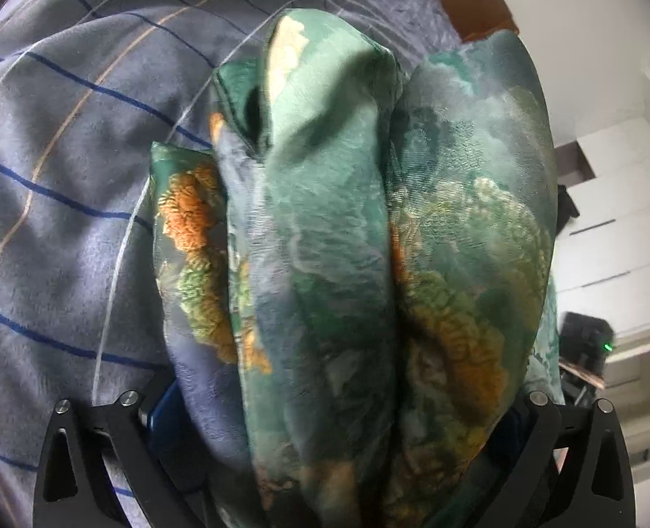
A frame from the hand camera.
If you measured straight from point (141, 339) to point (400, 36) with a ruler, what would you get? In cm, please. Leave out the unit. 76.1
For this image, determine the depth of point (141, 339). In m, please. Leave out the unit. 0.073
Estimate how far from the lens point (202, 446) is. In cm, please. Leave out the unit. 6.8
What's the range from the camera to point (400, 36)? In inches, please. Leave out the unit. 19.6
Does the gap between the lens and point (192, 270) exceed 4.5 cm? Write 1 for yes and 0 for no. 1
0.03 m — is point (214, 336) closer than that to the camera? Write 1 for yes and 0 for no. 0
